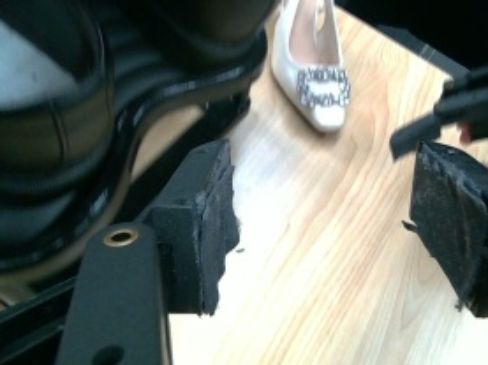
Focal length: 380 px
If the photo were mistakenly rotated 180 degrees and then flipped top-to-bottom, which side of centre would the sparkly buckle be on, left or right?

left

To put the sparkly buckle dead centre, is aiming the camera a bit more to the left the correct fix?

no

